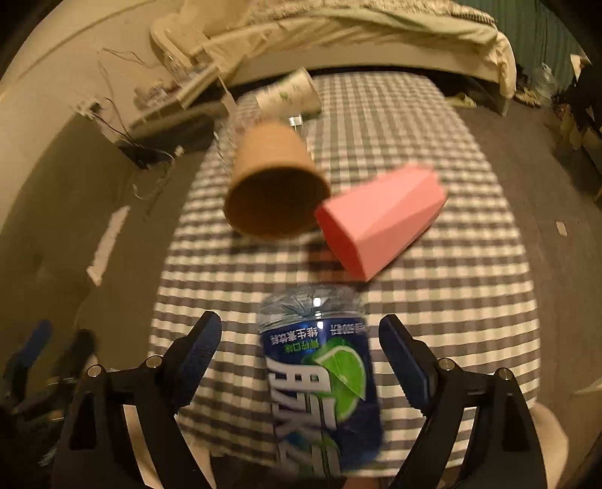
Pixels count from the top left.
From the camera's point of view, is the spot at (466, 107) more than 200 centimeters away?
no
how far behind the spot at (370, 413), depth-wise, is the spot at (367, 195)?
5.5 centimeters
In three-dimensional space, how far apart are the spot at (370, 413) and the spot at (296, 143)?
20.3 centimeters
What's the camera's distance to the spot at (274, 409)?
10.4 centimeters
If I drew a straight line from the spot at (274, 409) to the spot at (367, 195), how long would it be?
14.5 centimeters
